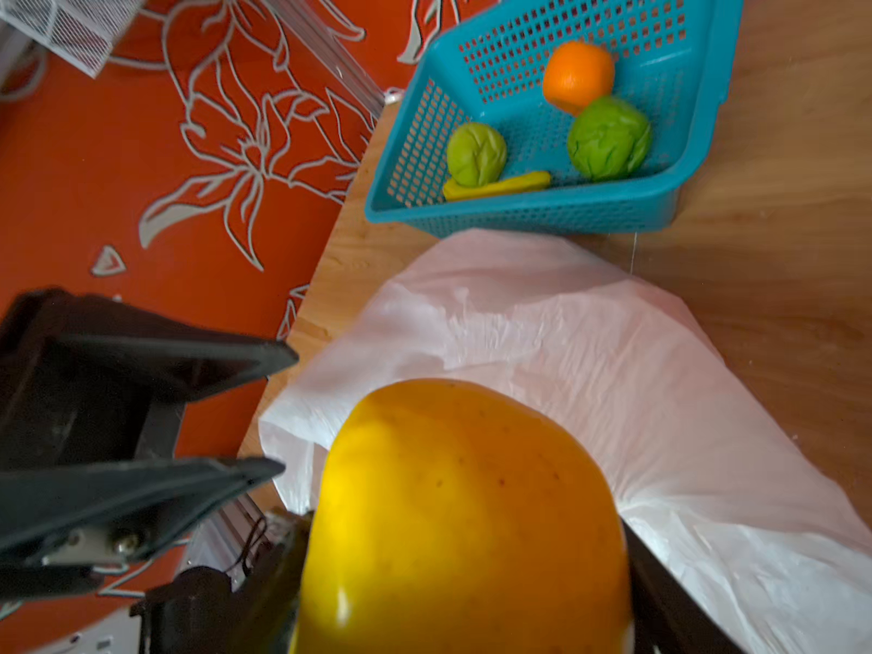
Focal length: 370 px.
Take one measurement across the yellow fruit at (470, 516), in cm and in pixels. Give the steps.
Real span ≈ 6.0 cm
Endpoints: (315, 516), (618, 516)
Span in pixels = 618 − 315 = 303 px
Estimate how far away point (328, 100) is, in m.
0.718
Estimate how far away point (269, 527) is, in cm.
50.0
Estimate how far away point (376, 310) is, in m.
0.260
